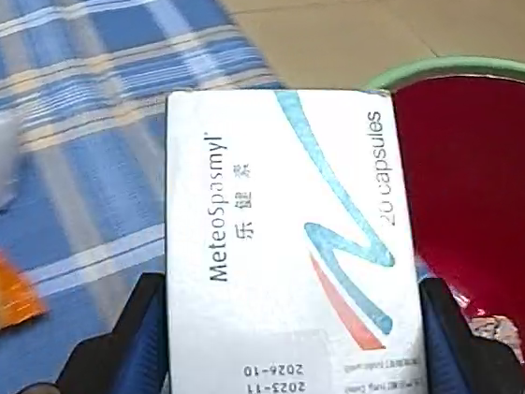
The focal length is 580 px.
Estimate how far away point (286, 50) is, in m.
1.251
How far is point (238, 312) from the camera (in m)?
0.102
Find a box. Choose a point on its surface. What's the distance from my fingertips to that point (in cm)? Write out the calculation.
Where the fingertips would meet: pixel (299, 291), depth ≈ 13.1 cm
Box: pixel (294, 309), depth ≈ 10.3 cm
Forward = object depth - fingertip depth = 10.3 - 13.1 = -2.8 cm
Right of the fingertips ≈ -0.1 cm
Down from the fingertips ≈ -0.4 cm
Total distance = sqrt(forward^2 + right^2 + down^2) = sqrt((-2.8)^2 + (-0.1)^2 + (-0.4)^2) = 2.8 cm
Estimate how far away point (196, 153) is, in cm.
11.2
